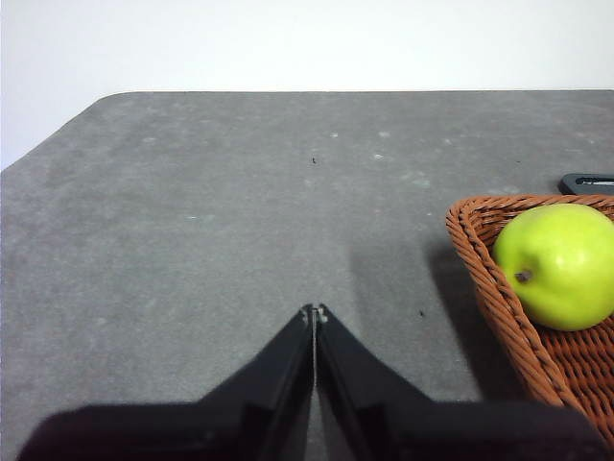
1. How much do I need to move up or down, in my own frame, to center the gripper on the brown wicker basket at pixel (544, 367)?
down: 5 centimetres
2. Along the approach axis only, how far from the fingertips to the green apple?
around 10 centimetres
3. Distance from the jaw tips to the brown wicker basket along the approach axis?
around 4 centimetres
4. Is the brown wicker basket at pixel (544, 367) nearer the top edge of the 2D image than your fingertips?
no
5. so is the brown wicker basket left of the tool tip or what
no
